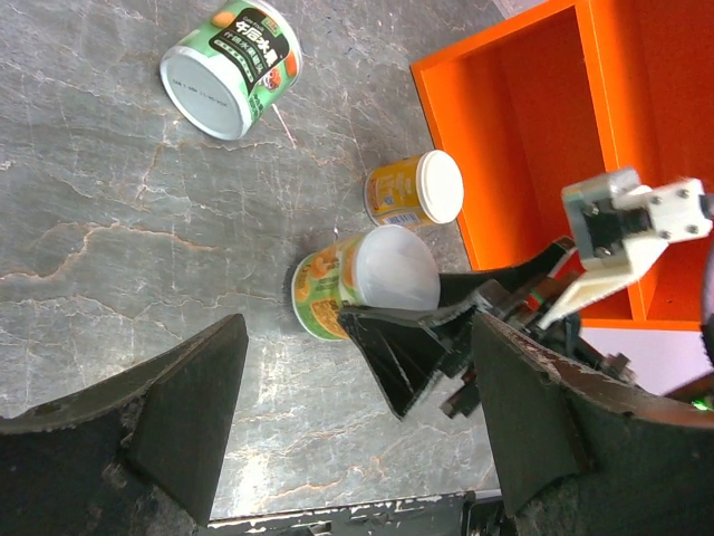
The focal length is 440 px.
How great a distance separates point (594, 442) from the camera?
2.68 inches

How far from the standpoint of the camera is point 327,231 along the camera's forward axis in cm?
39.0

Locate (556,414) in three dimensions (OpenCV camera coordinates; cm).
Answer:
(3.6, 2.8, 8.2)

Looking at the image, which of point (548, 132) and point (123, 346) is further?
point (548, 132)

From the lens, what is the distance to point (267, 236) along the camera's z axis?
34.3cm

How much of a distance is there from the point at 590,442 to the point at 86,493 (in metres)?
0.078

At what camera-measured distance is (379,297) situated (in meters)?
0.281

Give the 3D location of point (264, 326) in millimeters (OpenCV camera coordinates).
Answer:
(-76, 46, 337)

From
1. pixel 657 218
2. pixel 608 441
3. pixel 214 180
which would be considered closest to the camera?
pixel 608 441

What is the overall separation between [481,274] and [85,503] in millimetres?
264

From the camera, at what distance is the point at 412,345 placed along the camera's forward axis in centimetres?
24.6

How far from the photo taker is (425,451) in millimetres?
478

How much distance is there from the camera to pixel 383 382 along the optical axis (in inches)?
10.29

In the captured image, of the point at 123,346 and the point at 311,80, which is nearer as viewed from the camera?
the point at 123,346

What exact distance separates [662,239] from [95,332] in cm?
29.4

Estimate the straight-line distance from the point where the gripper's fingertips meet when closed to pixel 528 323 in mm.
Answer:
95

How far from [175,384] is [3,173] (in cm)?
21.2

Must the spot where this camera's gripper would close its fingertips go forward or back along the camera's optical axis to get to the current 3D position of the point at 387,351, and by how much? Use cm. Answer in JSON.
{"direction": "forward", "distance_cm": 11.1}

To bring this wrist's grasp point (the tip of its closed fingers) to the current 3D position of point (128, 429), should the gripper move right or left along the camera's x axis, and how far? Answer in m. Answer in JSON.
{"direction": "left", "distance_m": 0.039}

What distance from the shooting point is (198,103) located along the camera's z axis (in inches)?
11.16

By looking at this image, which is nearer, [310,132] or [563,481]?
[563,481]

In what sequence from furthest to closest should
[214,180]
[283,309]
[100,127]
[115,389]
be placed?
[283,309], [214,180], [100,127], [115,389]

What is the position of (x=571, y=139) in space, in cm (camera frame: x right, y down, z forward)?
(30.5, -18.8, 63.5)

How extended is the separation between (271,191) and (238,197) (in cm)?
3.1

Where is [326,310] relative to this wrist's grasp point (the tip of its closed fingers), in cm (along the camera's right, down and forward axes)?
(-2.4, 1.2, 16.0)

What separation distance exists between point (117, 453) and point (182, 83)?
0.854 feet

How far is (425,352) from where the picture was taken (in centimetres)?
23.9
